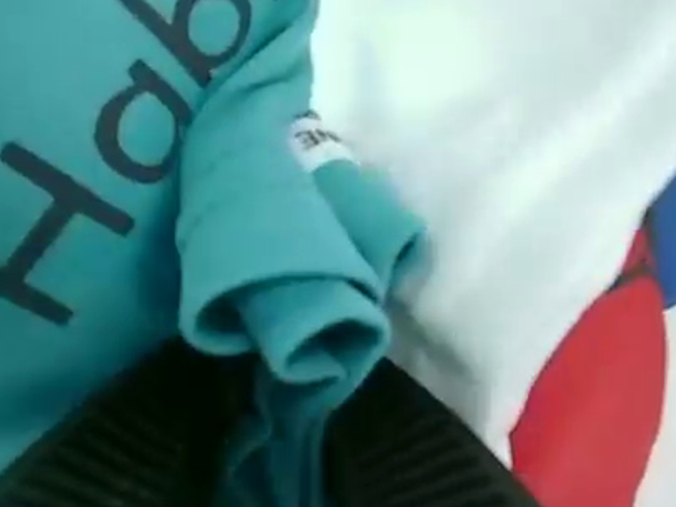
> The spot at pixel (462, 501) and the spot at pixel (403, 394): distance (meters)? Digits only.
0.021
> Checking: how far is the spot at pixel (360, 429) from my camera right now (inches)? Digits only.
4.0
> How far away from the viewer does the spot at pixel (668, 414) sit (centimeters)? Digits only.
18.2
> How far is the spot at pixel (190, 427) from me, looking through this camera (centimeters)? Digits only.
10.1
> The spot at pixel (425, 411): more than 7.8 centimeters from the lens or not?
yes
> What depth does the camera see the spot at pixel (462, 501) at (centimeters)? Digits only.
8.9
